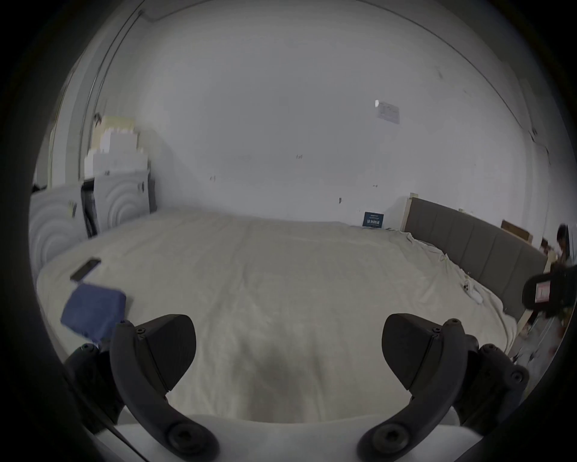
> depth from camera for the spot at x=203, y=266
Use centimeters.
~51.6 centimeters
> Could you tell me how far apart the spot at x=330, y=86 and the spot at x=394, y=230 really are (centimeters)?
~121.6 centimeters
> Taking 200 centimeters as the threshold, is the spot at x=330, y=86 beyond it from the camera?
No
> Check whether the distance from the camera to the spot at x=246, y=210 is below 70 centimeters.
No
> Please report the distance between the lens and the spot at x=175, y=174. Use centimeters.
~117.6 centimeters
